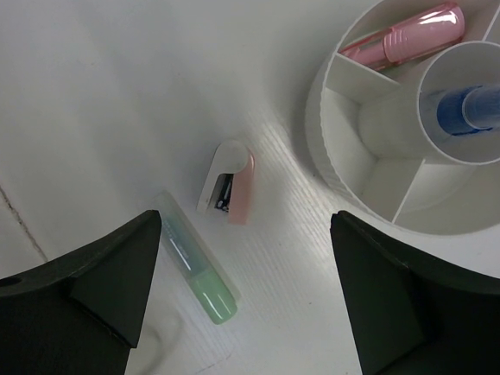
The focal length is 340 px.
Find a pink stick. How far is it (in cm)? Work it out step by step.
Pixel: (408, 34)
Endpoints: (397, 23), (413, 60)
Apparent size = sqrt((413 - 397)^2 + (60 - 23)^2) = 40 px
Actual size: about 2.6 cm
Depth = focal length * actual size / apparent size = 340 * 2.6 / 40 = 22.1 cm
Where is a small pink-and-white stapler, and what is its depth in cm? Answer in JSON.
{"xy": [231, 183], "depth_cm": 27.0}
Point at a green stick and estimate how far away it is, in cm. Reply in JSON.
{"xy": [199, 270], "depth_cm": 28.8}
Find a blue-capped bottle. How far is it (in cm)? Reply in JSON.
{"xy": [477, 105], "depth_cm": 14.2}
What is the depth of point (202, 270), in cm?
28.8
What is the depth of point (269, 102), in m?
0.287
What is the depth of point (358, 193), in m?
0.264
